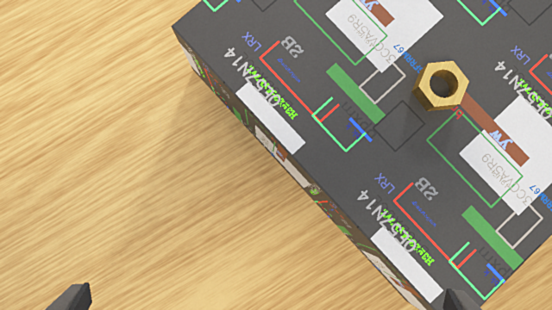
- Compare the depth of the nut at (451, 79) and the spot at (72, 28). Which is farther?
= spot at (72, 28)
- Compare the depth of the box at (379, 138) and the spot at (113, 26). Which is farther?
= spot at (113, 26)
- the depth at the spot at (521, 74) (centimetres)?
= 21.3
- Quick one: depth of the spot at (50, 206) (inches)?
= 10.6
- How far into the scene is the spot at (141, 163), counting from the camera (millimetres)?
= 275
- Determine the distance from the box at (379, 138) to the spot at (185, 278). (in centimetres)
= 13.9
